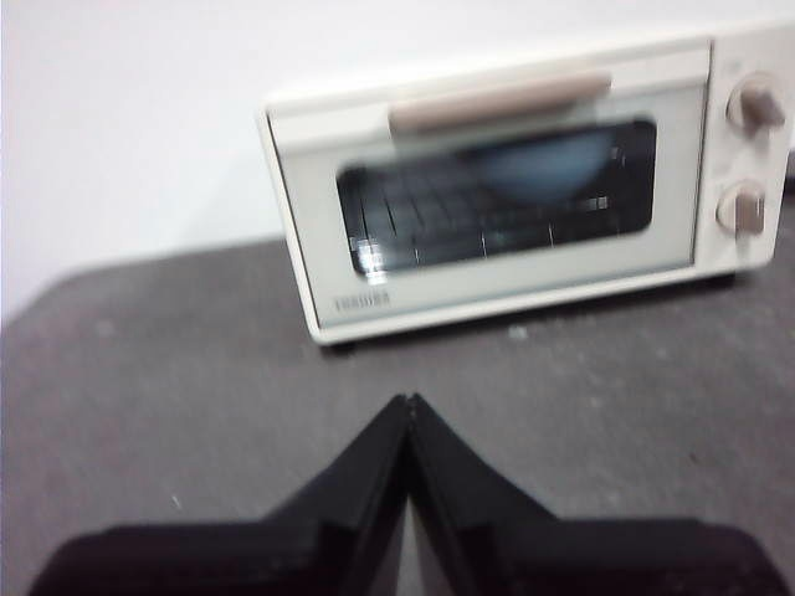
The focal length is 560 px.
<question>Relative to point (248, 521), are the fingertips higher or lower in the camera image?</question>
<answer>In the camera image, the fingertips appear higher than point (248, 521).</answer>
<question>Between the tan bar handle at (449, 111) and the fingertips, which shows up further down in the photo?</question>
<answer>In the photo, the fingertips appear further down.</answer>
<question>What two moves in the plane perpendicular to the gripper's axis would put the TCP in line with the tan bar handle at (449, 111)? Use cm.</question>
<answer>You'd move 2.4 cm to the right and 5.8 cm up.</answer>
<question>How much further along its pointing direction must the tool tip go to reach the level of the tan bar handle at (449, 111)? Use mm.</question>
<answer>About 251 mm, forward only.</answer>
